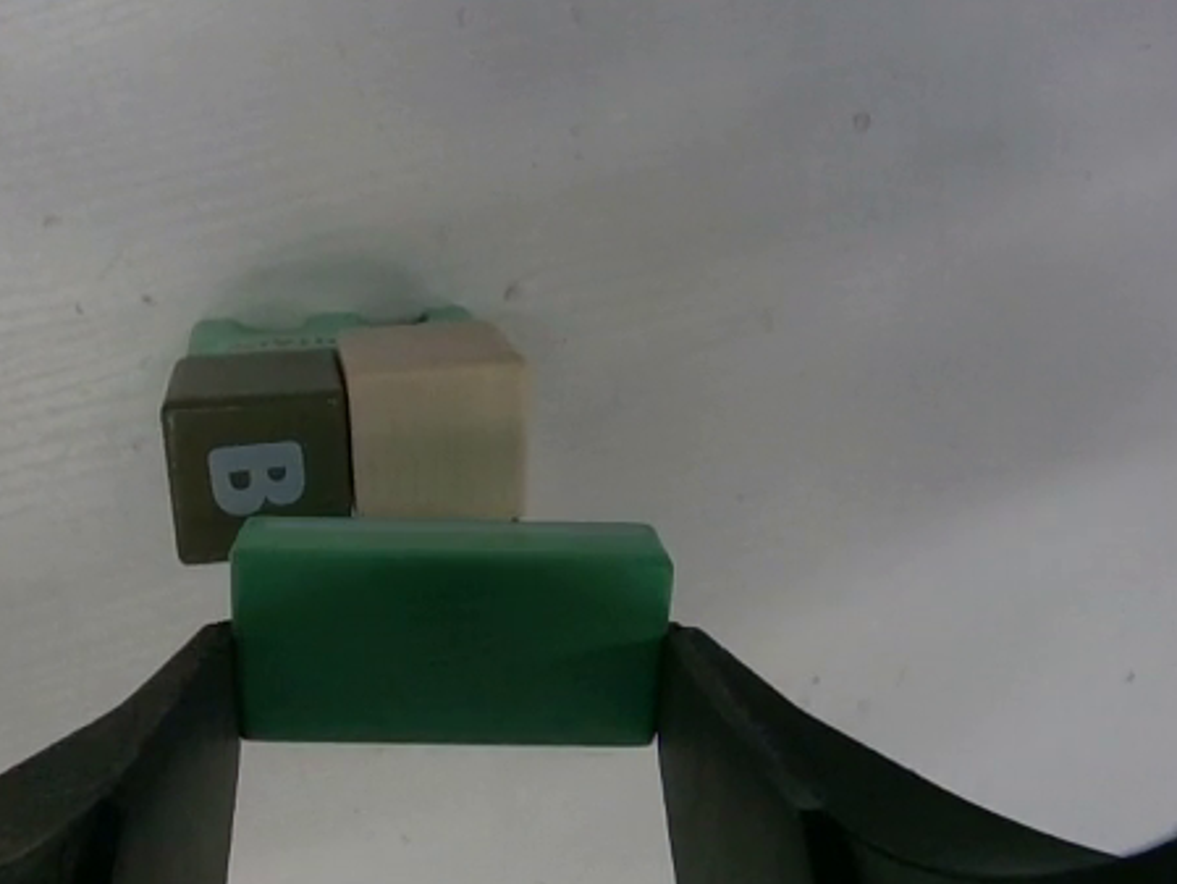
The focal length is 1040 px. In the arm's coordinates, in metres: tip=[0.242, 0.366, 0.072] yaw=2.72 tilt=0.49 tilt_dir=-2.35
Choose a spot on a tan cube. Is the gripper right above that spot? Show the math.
Tan cube: at (433, 428)
Where the gripper would land: (459, 604)
Offset right in the image ≈ 0.002 m
Offset up in the image ≈ 0.016 m
Image right, in the arm's axes = (cos(yaw), sin(yaw)) = (cos(2.72), sin(2.72)) = (-0.912, 0.409)
Image up, in the arm's axes = (-sin(yaw), cos(yaw)) = (-0.409, -0.912)
Move = offset right × image right + offset up × image up = 0.002 × (-0.912, 0.409) + 0.016 × (-0.409, -0.912) = (-0.008, -0.014) m
Target = tip + move = (0.242, 0.366) + (-0.008, -0.014) = (0.234, 0.352) m
Length of the move = √((-0.008)² + (-0.014)²) = 0.016 m
Lined up (within 0.02 m)? 0.016 < 0.02, so yes
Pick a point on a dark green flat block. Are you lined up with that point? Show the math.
Dark green flat block: at (449, 633)
Where the gripper would land: (459, 604)
Offset right in the image ≈ -0.003 m
Offset up in the image ≈ 0.003 m
Image right, in the arm's axes = (cos(yaw), sin(yaw)) = (cos(2.72), sin(2.72)) = (-0.912, 0.409)
Image up, in the arm's axes = (-sin(yaw), cos(yaw)) = (-0.409, -0.912)
Move = offset right × image right + offset up × image up = -0.003 × (-0.912, 0.409) + 0.003 × (-0.409, -0.912) = (0.002, -0.004) m
Target = tip + move = (0.242, 0.366) + (0.002, -0.004) = (0.244, 0.362) m
Length of the move = √(0.002² + (-0.004)²) = 0.004 m
Lined up (within 0.02 m)? 0.004 < 0.02, so yes
